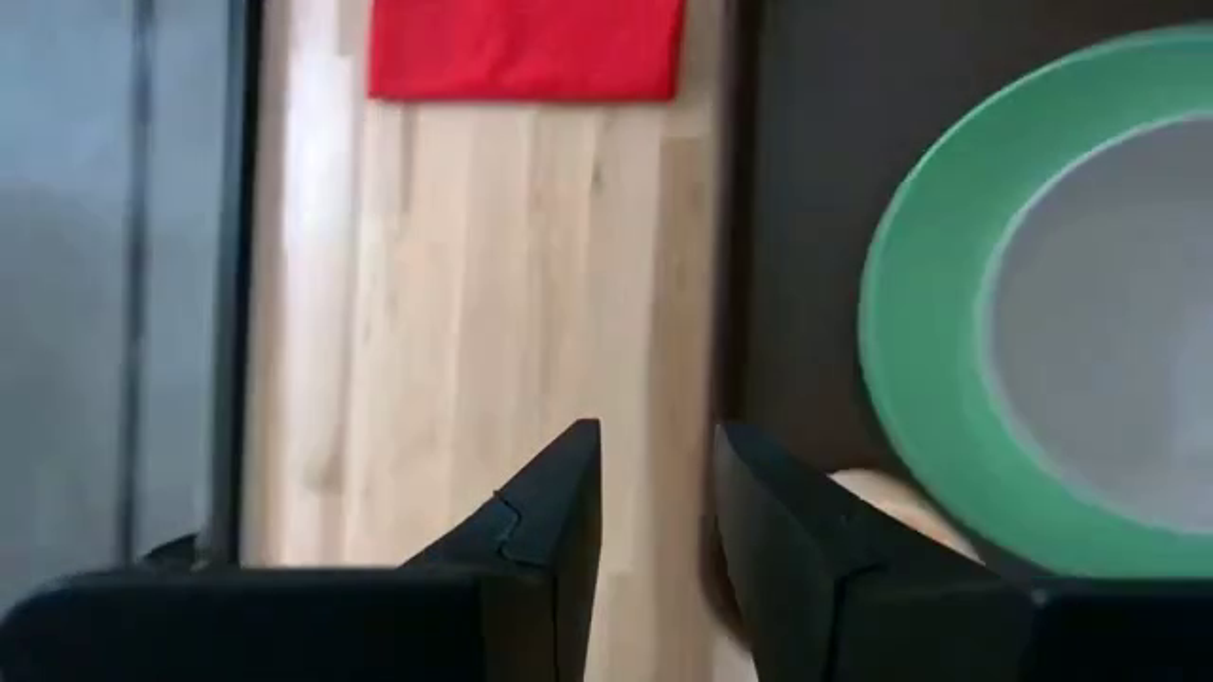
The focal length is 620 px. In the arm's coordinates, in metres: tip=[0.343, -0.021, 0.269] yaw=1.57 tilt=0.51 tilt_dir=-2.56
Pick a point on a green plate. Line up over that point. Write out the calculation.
Green plate: at (1130, 84)
Where the gripper would land: (764, 407)
Offset right in the picture: about 0.177 m
Offset up in the picture: about 0.154 m
Picture right, in the arm's axes = (cos(yaw), sin(yaw)) = (cos(1.57), sin(1.57)) = (0.001, 1.000)
Picture up, in the arm's axes = (-sin(yaw), cos(yaw)) = (-1.000, 0.001)
Move = offset right * picture right + offset up * picture up = 0.177 * (0.001, 1.000) + 0.154 * (-1.000, 0.001) = (-0.154, 0.177) m
Target = tip + move = (0.343, -0.021) + (-0.154, 0.177) = (0.189, 0.156) m
Distance to move = sqrt((-0.154)^2 + 0.177^2) = 0.235 m
Lined up before moving (within 0.02 m)? 0.235 >= 0.02, so no
